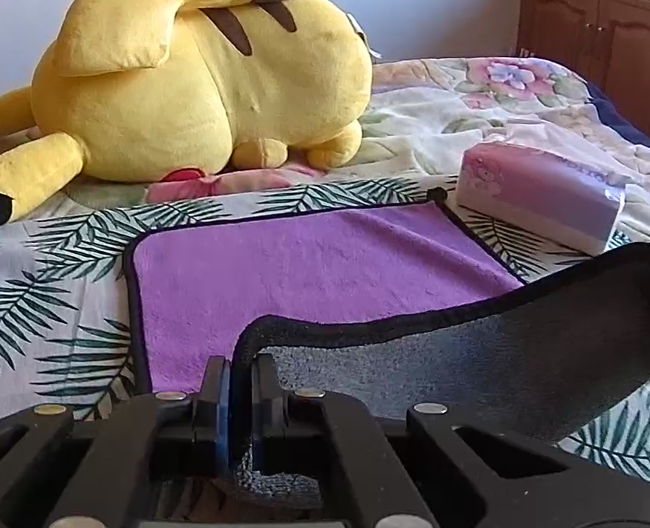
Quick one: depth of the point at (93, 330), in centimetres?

30.7cm.

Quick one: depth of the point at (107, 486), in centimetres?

6.6cm.

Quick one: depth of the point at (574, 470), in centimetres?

7.4cm.

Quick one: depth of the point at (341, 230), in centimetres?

42.5cm.

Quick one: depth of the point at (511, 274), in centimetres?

39.1cm.

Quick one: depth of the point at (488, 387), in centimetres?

20.3cm.

